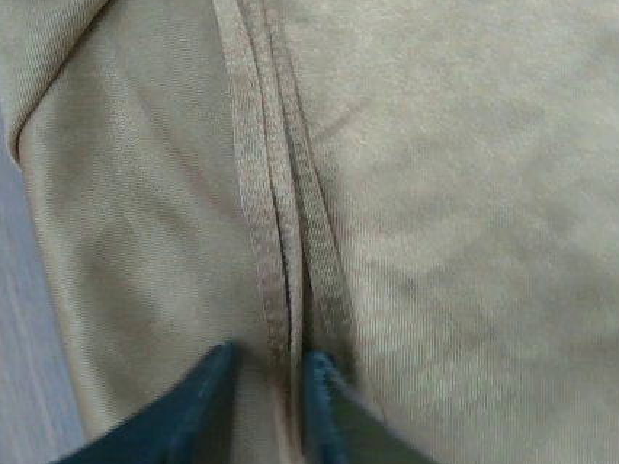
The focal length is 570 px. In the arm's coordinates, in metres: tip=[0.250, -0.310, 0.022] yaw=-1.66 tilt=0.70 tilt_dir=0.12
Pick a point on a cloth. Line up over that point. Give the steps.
Cloth: pixel (480, 176)
Spot straight below the gripper: (270, 358)
Gap right in the image ≈ 0.052 m
Gap up in the image ≈ 0.048 m
Image right, in the arm's axes = (cos(yaw), sin(yaw)) = (cos(-1.66), sin(-1.66)) = (-0.089, -0.996)
Image up, in the arm's axes = (-sin(yaw), cos(yaw)) = (0.996, -0.089)
Move = gap right * image right + gap up * image up = 0.052 * (-0.089, -0.996) + 0.048 * (0.996, -0.089) = (0.043, -0.056) m
New position = tip + move = (0.250, -0.310) + (0.043, -0.056) = (0.293, -0.366) m
Length of the move = sqrt(0.043^2 + (-0.056)^2) = 0.071 m
Lined up to begin with (within 0.02 m)? 0.071 >= 0.02, so no
